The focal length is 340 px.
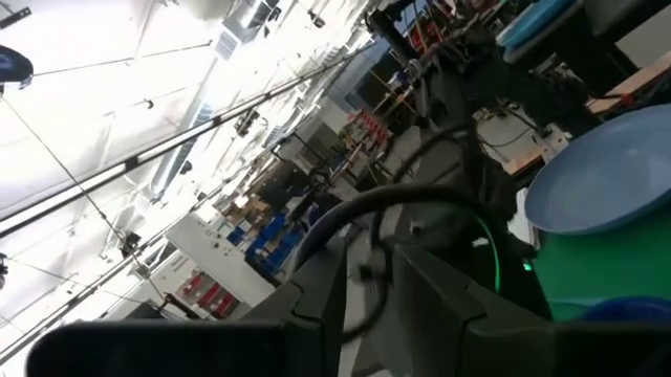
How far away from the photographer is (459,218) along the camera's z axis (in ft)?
0.68

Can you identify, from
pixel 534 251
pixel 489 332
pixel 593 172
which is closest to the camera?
pixel 489 332

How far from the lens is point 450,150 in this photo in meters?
0.31

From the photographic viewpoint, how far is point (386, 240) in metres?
0.22

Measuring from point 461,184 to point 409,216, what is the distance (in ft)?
0.24

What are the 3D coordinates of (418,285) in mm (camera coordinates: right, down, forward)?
(18, 21, 76)

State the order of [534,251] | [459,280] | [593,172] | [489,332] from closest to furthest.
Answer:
1. [489,332]
2. [459,280]
3. [534,251]
4. [593,172]

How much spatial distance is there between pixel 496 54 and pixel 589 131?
0.23 meters

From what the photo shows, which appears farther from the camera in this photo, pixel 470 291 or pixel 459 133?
pixel 459 133

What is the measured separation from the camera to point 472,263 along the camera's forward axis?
0.668 ft

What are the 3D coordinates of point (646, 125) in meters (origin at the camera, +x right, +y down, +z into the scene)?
(0.420, -0.090, 0.459)

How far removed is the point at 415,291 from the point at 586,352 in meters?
0.04

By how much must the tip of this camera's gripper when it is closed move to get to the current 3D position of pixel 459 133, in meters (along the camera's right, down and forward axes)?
(0.104, -0.074, 0.210)

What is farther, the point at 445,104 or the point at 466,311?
the point at 445,104

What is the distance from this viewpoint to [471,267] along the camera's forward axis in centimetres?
20.3

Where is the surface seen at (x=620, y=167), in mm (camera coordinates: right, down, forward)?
(402, -35, 479)

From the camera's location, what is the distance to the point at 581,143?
0.53 metres

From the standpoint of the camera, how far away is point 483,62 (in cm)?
41.9

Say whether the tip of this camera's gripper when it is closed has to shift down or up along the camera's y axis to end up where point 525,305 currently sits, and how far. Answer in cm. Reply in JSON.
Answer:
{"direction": "down", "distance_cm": 5.5}

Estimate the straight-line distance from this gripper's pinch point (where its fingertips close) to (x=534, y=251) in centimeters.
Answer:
19.8

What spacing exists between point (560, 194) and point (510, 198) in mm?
347

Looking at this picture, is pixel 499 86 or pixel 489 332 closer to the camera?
pixel 489 332

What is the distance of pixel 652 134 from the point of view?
1.482 feet

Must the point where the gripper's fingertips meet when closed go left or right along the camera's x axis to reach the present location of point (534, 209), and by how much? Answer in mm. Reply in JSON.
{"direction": "right", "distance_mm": 295}

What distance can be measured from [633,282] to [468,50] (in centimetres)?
31.7

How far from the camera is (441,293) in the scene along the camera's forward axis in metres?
0.07

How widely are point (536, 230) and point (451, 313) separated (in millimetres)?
569
